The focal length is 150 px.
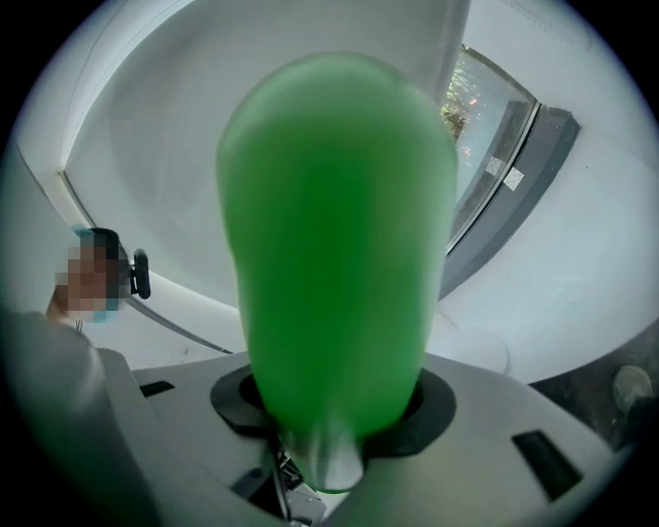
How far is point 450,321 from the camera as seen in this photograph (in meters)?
0.386

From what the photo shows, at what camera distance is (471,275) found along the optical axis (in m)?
0.332

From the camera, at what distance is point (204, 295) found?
57.6cm

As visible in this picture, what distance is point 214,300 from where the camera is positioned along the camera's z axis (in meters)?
0.573

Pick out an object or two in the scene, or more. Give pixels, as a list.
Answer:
- cleaner bottle [335,237]

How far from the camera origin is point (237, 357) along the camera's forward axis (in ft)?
0.227

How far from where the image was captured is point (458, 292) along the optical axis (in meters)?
0.373

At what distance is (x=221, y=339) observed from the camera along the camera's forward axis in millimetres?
521

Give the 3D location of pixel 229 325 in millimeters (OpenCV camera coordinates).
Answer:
(-422, 259, 550)

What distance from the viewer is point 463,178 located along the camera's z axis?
276mm

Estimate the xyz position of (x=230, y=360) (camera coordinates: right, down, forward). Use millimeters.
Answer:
(-53, 52, 66)
